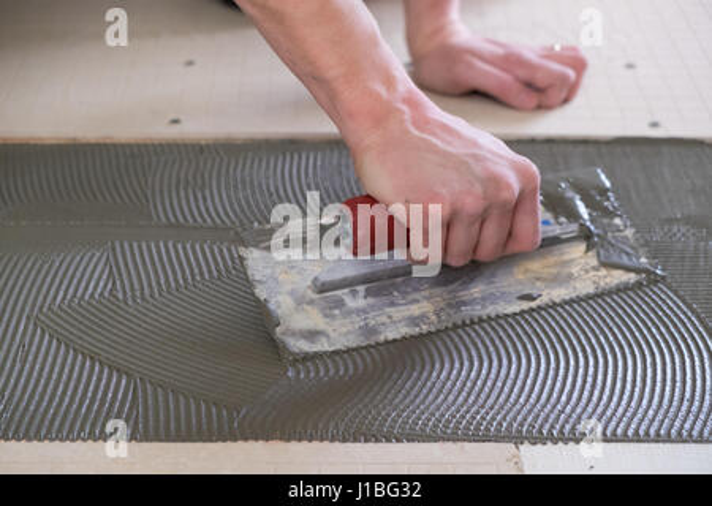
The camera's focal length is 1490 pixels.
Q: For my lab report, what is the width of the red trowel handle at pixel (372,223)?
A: 2.8 cm.
